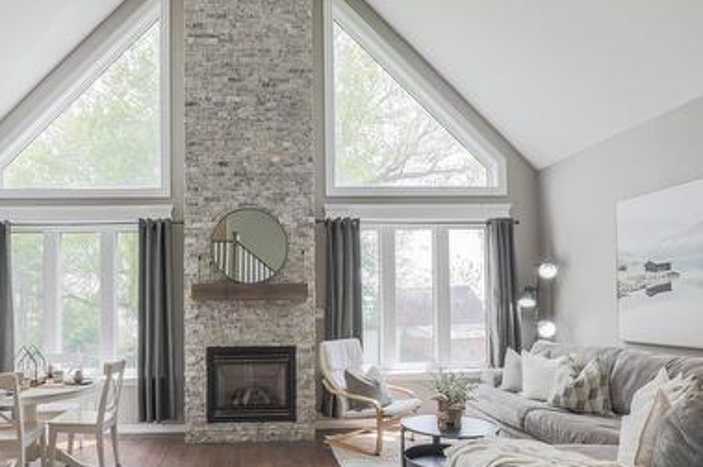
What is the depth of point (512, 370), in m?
5.789
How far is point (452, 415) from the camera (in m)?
4.607
